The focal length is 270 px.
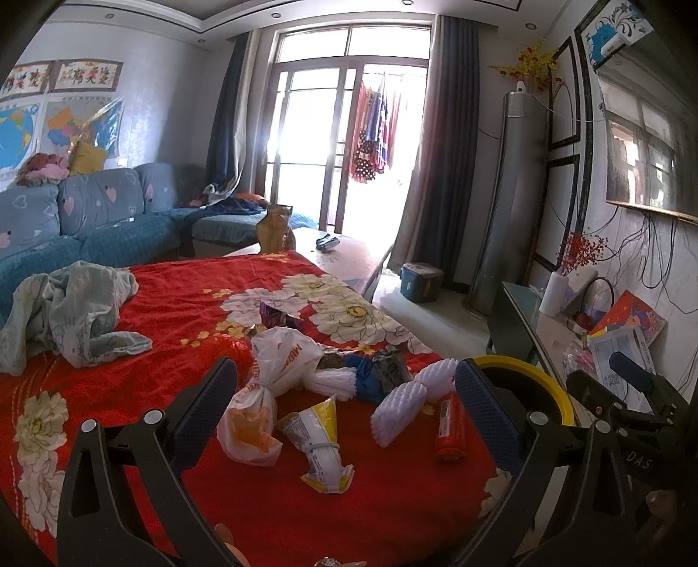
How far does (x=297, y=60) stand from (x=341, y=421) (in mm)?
3291

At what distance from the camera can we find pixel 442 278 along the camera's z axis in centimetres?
201.7

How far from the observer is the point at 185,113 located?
2.39 meters

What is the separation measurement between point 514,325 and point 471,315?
35.53 inches

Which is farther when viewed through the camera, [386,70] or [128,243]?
[386,70]

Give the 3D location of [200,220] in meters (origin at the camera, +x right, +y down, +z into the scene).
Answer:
(-1.189, -0.533, 1.892)

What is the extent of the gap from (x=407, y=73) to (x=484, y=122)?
3.426 feet

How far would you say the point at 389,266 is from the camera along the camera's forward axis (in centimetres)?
233.3

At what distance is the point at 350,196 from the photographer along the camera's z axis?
2.78 metres

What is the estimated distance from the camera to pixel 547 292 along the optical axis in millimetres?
984

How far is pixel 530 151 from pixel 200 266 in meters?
2.13

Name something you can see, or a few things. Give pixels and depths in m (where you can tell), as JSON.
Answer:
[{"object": "purple wrapper", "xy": [279, 315], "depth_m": 0.417}, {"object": "crumpled grey-blue garment", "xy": [70, 314]}, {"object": "yellow-white wrapper", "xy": [320, 441], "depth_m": 0.211}, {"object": "red floral cloth", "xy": [261, 514]}, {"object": "blue sofa", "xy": [87, 209]}, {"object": "brown paper bag", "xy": [274, 229], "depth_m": 1.148}]

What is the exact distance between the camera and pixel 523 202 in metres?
1.57

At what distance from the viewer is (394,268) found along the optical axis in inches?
91.36

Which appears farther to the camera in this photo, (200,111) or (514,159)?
(200,111)

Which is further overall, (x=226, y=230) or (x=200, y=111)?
(x=200, y=111)

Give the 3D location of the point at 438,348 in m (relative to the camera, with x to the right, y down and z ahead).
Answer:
(0.530, 0.360, 1.472)

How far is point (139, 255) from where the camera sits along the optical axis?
4.902ft
